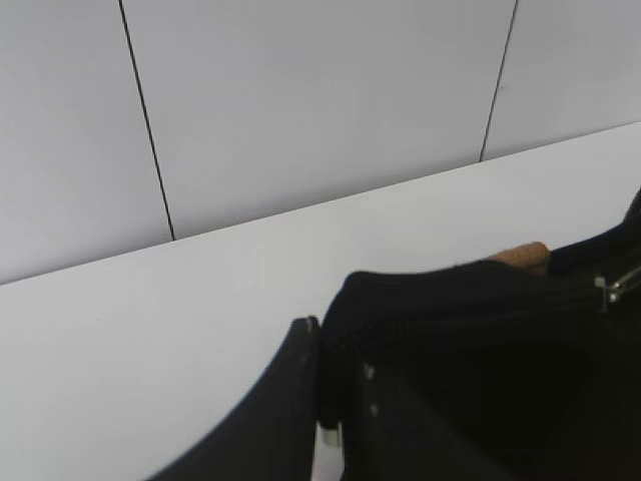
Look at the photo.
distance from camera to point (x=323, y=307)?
Around 43.4cm
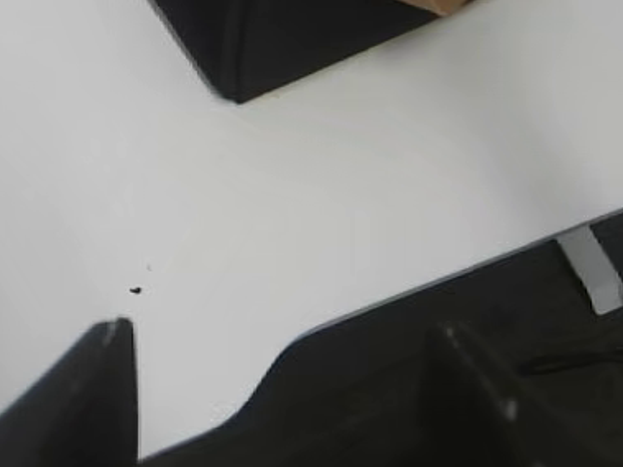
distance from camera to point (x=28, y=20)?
Around 42.3cm
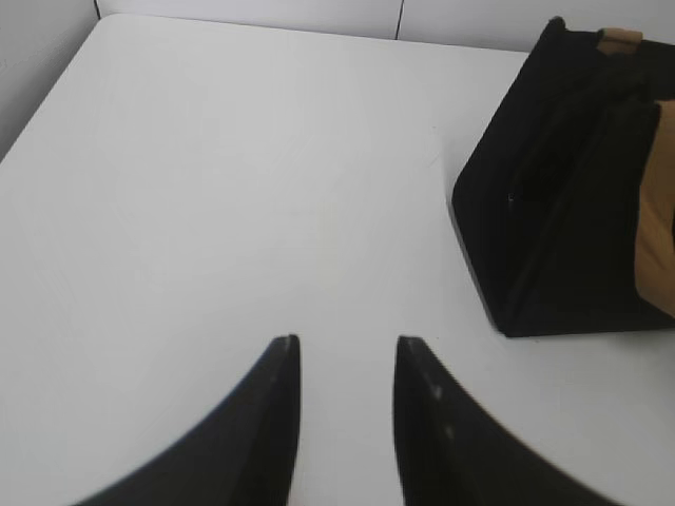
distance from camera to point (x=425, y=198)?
Around 50.6cm
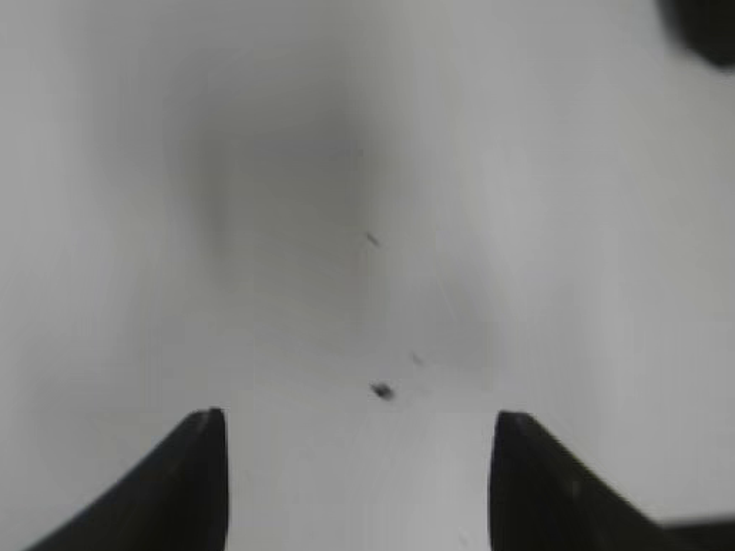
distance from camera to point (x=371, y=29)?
Around 17.1cm
